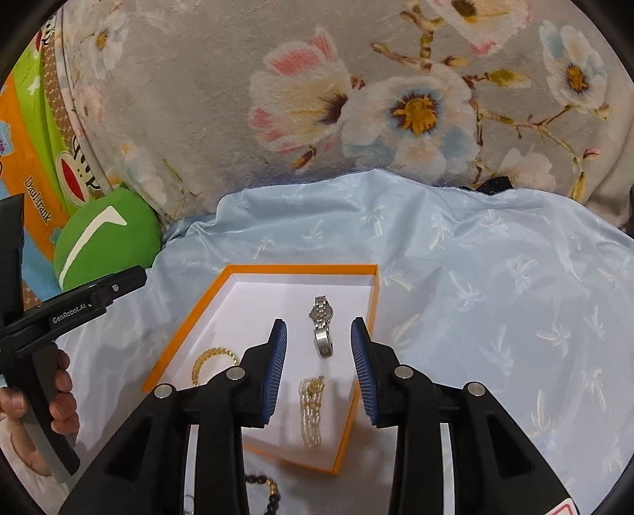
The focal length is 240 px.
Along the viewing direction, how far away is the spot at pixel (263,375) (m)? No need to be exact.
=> roughly 0.08 m
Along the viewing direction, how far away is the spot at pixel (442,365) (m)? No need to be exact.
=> roughly 0.18 m
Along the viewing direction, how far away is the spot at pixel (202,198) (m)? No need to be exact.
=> roughly 0.48 m
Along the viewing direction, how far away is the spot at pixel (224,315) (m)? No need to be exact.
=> roughly 0.29 m
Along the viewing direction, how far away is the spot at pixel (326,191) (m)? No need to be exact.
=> roughly 0.37 m
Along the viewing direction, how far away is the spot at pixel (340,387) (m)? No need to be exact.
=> roughly 0.19 m
